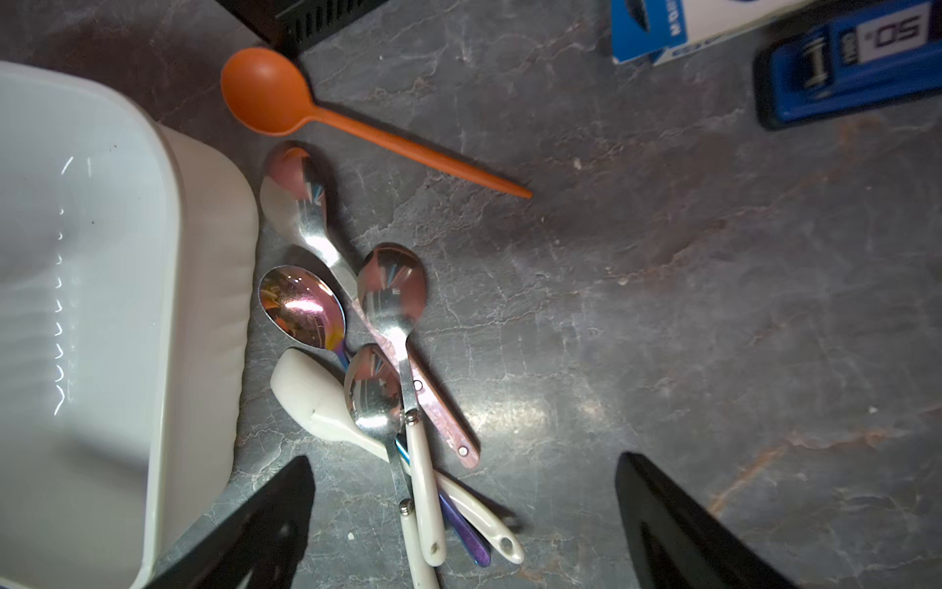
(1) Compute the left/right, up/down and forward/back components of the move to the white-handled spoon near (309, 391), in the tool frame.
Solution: left by 3.9 inches, down by 2.3 inches and forward by 3.8 inches
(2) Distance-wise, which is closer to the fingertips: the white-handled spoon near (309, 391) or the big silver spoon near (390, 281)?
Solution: the big silver spoon
